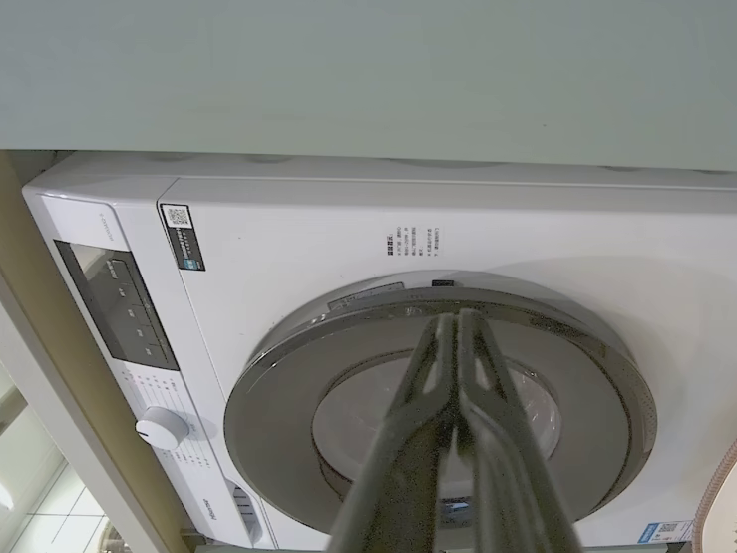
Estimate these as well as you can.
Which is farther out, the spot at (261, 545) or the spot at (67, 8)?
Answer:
the spot at (261, 545)
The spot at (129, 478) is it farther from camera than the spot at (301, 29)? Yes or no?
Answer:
yes
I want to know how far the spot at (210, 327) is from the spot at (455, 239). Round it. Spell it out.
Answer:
twenty-seven centimetres
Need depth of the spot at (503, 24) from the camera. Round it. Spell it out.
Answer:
thirty-two centimetres
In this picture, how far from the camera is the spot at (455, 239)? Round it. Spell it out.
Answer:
forty-two centimetres
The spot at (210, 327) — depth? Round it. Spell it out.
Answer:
fifty-three centimetres
